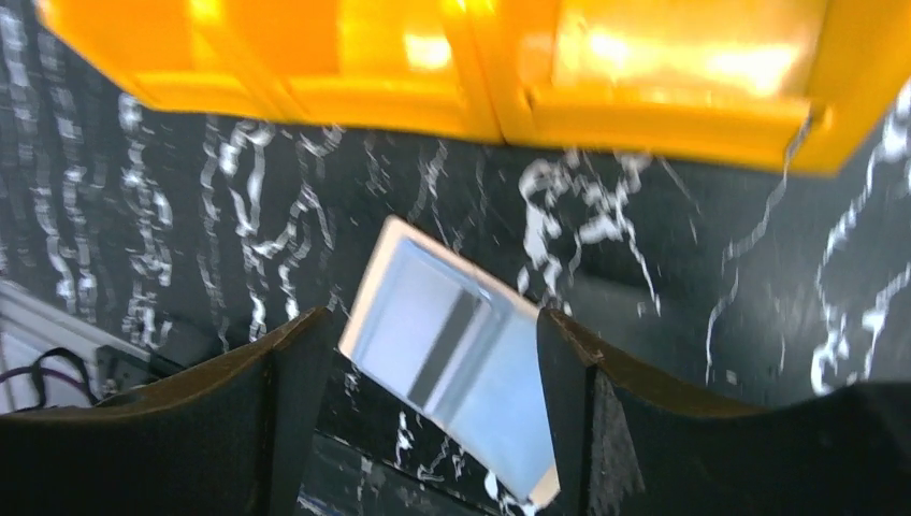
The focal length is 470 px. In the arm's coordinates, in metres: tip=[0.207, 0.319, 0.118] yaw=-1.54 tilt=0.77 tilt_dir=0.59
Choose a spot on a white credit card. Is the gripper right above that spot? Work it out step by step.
White credit card: pixel (437, 338)
Going straight down, the gripper lands at: (531, 253)
Offset right in the picture ≈ -0.051 m
Offset up in the picture ≈ -0.051 m
Picture right, in the arm's axes = (cos(yaw), sin(yaw)) = (cos(-1.54), sin(-1.54)) = (0.031, -1.000)
Picture up, in the arm's axes = (-sin(yaw), cos(yaw)) = (1.000, 0.031)
Move = offset right × picture right + offset up × picture up = -0.051 × (0.031, -1.000) + (-0.051) × (1.000, 0.031) = (-0.053, 0.049) m
Goal = tip + move = (0.207, 0.319) + (-0.053, 0.049) = (0.154, 0.368) m
Length of the move = √((-0.053)² + 0.049²) = 0.072 m
Lined up (within 0.02 m)? 0.072 ≥ 0.02, so no
